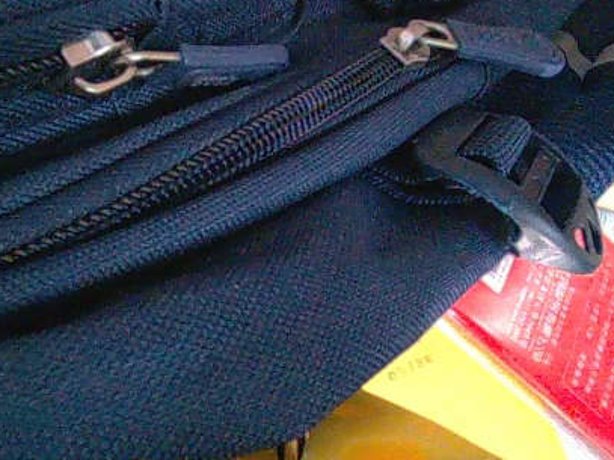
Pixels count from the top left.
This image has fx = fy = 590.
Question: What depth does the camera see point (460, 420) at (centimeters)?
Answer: 20.0 cm

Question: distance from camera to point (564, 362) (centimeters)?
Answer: 21.8 cm

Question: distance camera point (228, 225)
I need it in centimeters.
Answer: 7.9 cm

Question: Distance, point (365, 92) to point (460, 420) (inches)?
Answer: 5.3 in

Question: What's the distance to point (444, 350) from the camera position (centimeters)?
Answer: 20.4 cm

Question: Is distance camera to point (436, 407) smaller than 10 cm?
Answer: no

